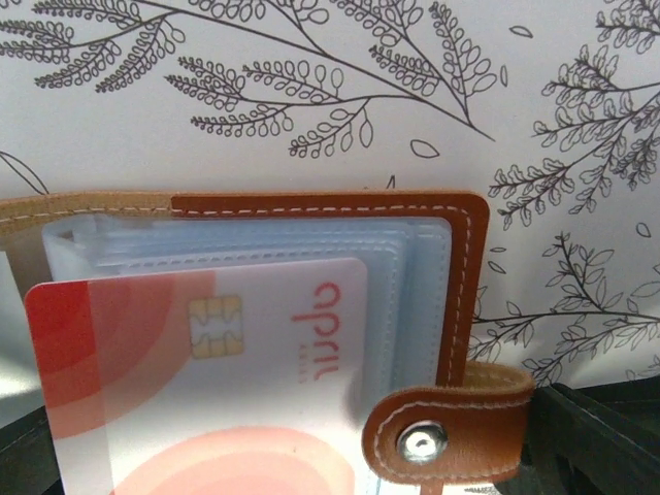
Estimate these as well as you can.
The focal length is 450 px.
Is the point at (17, 325) out past 200 millimeters from the camera?
(1) Yes (2) No
=> (2)
What's the z-distance of the point at (473, 422) from the camera?
(1) 57 millimeters (2) 85 millimeters (3) 126 millimeters (4) 188 millimeters
=> (2)
Estimate how far the point at (17, 325) lies from the point at (473, 422) in the physical scene.
(1) 19 millimeters (2) 9 millimeters (3) 42 millimeters (4) 89 millimeters
=> (4)
Tell me the distance between the camera and the point at (424, 155).
(1) 43 millimeters (2) 89 millimeters (3) 184 millimeters
=> (2)
Tell which is farther away: the point at (517, 265) or the point at (246, 320).
(1) the point at (517, 265) (2) the point at (246, 320)
=> (1)
What distance separates the point at (562, 349) from the camera?
(1) 15 millimeters (2) 59 millimeters (3) 118 millimeters (4) 30 millimeters
=> (3)
The point at (517, 265) and the point at (424, 155): distance?
(1) 37 millimeters (2) 18 millimeters
=> (1)
